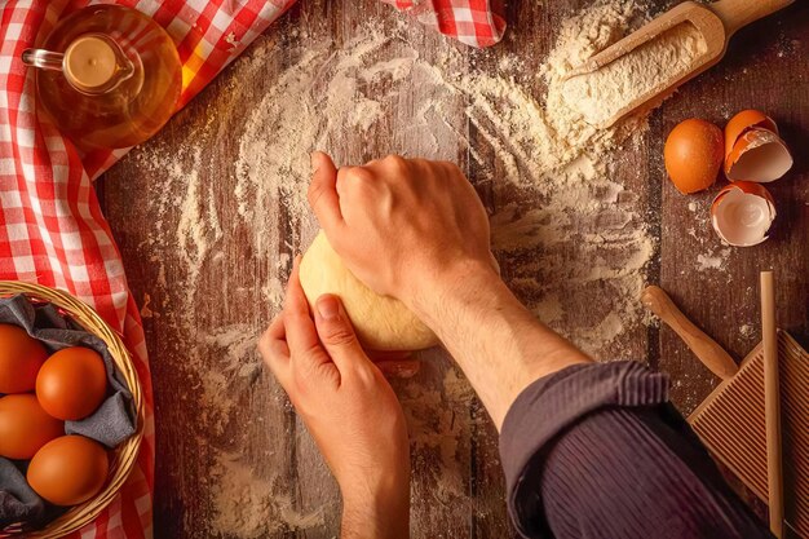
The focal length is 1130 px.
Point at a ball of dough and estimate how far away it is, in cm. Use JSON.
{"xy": [362, 303], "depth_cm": 78.6}
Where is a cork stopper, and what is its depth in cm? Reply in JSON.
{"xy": [91, 62], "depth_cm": 74.5}
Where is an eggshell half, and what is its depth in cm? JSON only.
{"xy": [757, 157], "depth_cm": 82.6}
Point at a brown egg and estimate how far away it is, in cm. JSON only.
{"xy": [69, 471], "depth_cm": 75.1}
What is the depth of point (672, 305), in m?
0.838
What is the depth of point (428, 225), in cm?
78.5
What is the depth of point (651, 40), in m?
0.815
